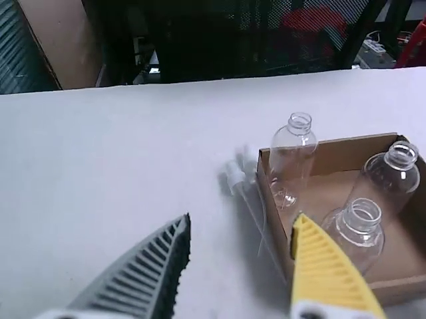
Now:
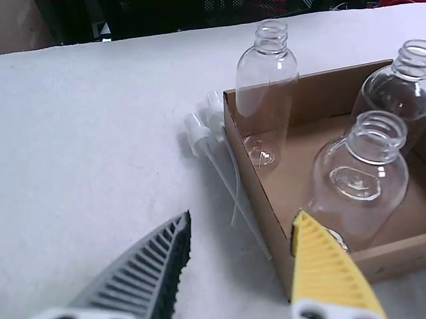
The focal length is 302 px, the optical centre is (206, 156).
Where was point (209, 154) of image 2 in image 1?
[244, 195]
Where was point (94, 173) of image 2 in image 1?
[153, 201]
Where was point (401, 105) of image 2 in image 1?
[390, 184]
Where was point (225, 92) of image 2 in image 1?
[260, 150]
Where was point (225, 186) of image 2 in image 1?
[254, 222]
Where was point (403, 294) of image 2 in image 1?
out of view
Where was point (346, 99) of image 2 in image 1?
[358, 159]
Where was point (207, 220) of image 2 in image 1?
[238, 249]
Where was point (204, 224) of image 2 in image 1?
[236, 252]
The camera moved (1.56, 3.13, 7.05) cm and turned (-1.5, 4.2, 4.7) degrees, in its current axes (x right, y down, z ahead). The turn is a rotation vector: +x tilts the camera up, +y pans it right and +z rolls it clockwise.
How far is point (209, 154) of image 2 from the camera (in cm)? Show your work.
Same point in image 1: (244, 195)
Lens distortion: small
Corrected for the turn = (244, 195) rotated by (1.5, -4.2, -4.7) degrees = (224, 184)
Disparity in y = 184 - 154 = 30 px
Pixels from centre = 184 - 156 = 28 px
Depth = (focal length × move down - pixels from centre × move ahead) / disparity = (302 × 3.13 - 28 × 7.05) / 30 = (945.26 - 197.4) / 30 = 747.86 / 30 = 24.9 cm
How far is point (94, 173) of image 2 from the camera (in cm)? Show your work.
Same point in image 1: (153, 201)
Lens distortion: small
Corrected for the turn = (153, 201) rotated by (1.5, -4.2, -4.7) degrees = (134, 199)
Disparity in x = 134 - 94 = 40 px
Pixels from centre = 134 - 206 = -72 px
Depth = (focal length × move right - pixels from centre × move ahead) / disparity = (302 × 1.56 - (-72) × 7.05) / 40 = (471.12 - (-507.6)) / 40 = 978.72 / 40 = 24.5 cm
